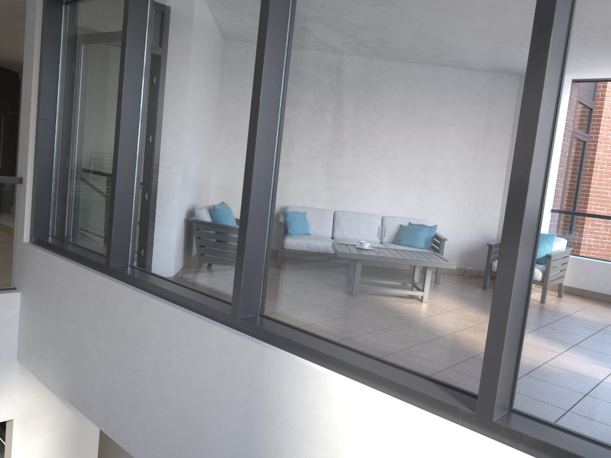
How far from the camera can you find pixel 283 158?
96.9 inches

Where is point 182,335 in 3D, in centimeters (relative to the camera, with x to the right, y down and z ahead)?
(-63, 55, 271)

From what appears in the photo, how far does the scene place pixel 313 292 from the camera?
234 centimetres

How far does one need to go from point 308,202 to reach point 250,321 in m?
0.62

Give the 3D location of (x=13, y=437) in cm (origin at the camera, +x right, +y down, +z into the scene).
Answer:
(-238, 170, 430)

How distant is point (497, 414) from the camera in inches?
66.5

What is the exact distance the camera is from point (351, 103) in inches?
86.6

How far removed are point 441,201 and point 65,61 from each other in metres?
3.33

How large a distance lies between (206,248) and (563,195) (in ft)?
5.96

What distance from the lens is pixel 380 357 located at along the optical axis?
2.10 meters

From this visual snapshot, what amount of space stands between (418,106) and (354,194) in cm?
44

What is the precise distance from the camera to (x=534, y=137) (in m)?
1.58

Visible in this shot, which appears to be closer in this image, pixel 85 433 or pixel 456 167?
pixel 456 167

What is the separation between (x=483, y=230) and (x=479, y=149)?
0.91 feet

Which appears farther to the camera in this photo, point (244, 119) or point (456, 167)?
point (244, 119)

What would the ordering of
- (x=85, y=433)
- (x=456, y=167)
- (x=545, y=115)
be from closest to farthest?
(x=545, y=115) → (x=456, y=167) → (x=85, y=433)

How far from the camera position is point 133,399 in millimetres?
3033

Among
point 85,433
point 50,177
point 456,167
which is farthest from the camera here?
point 85,433

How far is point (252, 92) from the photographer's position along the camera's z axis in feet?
7.94

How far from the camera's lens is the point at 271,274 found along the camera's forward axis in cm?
251

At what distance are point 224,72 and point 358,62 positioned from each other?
0.87m

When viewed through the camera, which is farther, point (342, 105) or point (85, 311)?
point (85, 311)

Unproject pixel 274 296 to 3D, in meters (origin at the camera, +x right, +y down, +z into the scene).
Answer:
(-0.15, 0.32, 2.50)
